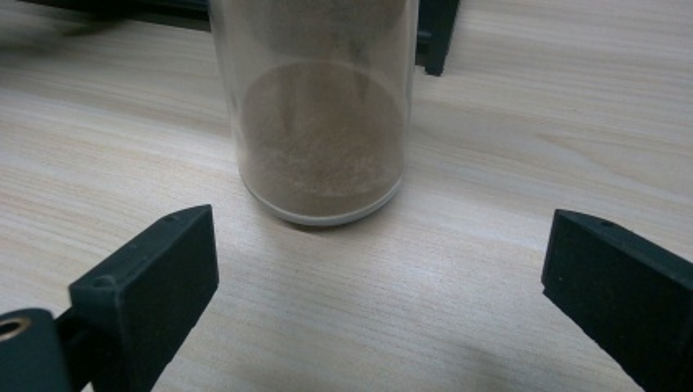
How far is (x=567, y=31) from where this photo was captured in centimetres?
30.5

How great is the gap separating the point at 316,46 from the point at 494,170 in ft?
0.442

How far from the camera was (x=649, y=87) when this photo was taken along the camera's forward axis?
253mm

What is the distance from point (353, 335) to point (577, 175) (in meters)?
0.158

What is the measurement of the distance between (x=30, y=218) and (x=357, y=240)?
0.176 metres

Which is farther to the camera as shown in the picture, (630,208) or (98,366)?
(630,208)

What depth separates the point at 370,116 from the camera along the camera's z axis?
0.476 feet

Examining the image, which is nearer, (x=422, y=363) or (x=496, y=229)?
(x=422, y=363)

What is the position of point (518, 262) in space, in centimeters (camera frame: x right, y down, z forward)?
(8.4, 3.2, 17.2)

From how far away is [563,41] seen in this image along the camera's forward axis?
0.295 metres

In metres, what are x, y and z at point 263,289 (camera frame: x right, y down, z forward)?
(-0.038, 0.044, 0.165)

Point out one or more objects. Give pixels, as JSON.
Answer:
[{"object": "clear jar", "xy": [321, 105]}]

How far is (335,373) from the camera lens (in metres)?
0.142

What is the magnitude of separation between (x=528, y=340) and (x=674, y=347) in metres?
0.093

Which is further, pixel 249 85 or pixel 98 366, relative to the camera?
pixel 249 85

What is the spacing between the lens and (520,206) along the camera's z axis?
192mm

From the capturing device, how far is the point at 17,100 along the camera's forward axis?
252 mm

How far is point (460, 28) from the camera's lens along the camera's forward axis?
0.310 m
